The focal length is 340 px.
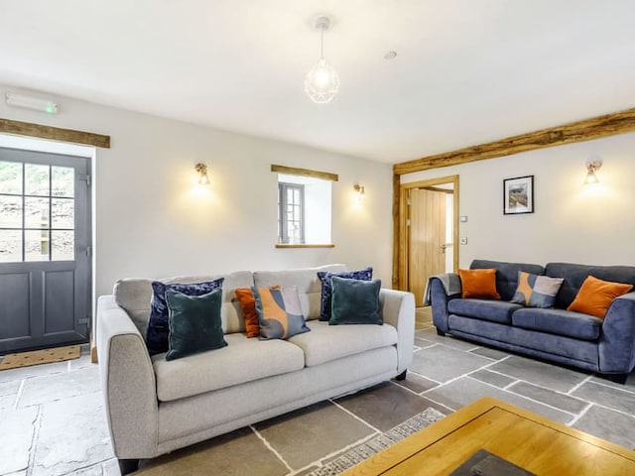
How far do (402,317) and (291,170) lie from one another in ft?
8.71

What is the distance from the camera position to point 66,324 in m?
3.76

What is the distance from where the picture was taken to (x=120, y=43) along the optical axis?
231 cm

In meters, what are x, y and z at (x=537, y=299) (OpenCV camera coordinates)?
(2.27, 0.64, 3.54)

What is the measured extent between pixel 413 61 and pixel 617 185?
9.09 ft

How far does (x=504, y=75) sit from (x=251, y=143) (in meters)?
2.83

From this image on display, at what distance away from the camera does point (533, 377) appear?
2.93m

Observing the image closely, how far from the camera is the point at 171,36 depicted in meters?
2.23

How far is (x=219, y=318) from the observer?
226cm

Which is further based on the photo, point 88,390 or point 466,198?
point 466,198

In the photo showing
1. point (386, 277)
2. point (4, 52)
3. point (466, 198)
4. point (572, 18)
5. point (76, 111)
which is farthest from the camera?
point (386, 277)

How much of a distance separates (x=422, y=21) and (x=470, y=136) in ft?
8.68

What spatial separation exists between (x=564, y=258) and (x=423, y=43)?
3160 mm

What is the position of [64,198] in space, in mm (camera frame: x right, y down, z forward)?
(-2724, -423, 3695)

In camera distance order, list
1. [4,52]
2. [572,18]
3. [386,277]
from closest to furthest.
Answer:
[572,18], [4,52], [386,277]

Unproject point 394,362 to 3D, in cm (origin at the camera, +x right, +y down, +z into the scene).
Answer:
(62, 100, 275)

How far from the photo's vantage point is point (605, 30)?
2.13 m

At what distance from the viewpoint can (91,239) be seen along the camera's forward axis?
12.5 feet

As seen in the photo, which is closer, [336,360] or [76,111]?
[336,360]

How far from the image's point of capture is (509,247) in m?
4.50

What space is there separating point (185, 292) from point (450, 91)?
9.06ft

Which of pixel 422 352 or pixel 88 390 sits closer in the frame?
pixel 88 390

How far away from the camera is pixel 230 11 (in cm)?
199
